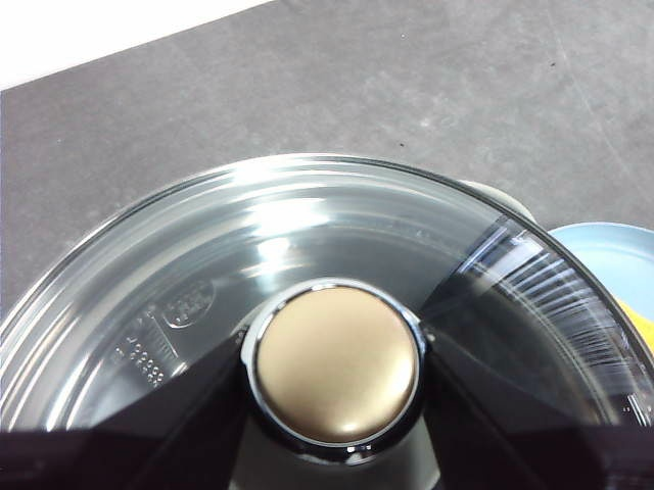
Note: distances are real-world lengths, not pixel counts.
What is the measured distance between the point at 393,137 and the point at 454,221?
0.289 meters

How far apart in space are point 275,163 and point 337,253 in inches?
1.72

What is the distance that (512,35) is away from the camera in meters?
0.557

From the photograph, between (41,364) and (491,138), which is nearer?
(41,364)

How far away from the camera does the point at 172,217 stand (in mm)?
173

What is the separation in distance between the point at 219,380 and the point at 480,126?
42.8cm

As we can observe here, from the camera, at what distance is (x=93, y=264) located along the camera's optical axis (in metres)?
0.161

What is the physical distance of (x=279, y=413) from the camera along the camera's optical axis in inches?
3.69

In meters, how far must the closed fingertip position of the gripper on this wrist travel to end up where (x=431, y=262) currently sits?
0.061

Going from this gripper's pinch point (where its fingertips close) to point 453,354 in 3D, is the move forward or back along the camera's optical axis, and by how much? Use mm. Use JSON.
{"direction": "back", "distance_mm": 24}

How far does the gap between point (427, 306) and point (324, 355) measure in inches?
3.21

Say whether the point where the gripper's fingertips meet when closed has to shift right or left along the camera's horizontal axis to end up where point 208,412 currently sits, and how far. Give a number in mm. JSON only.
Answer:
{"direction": "left", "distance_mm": 25}

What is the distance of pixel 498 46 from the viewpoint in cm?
54.2

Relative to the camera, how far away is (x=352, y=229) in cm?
18.3

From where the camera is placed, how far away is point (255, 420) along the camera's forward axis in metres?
0.097

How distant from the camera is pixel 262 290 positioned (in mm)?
177

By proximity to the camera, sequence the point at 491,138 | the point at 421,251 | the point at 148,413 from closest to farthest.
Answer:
the point at 148,413 < the point at 421,251 < the point at 491,138

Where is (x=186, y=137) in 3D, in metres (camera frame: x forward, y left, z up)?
(0.447, 0.142, 0.104)

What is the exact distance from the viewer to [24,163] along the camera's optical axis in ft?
1.415

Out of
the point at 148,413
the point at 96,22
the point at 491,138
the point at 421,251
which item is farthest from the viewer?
the point at 96,22

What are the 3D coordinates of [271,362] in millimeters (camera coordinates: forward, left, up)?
(99, 13, -25)

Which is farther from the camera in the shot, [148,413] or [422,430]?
[422,430]

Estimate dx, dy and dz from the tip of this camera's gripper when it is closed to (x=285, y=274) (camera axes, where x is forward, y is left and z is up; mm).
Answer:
(47, 19, 16)

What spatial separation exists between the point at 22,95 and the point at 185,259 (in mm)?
448

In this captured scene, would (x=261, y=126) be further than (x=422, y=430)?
Yes

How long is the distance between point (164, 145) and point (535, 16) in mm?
475

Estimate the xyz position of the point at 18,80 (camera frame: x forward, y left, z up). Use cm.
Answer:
(49.1, 33.4, 17.5)
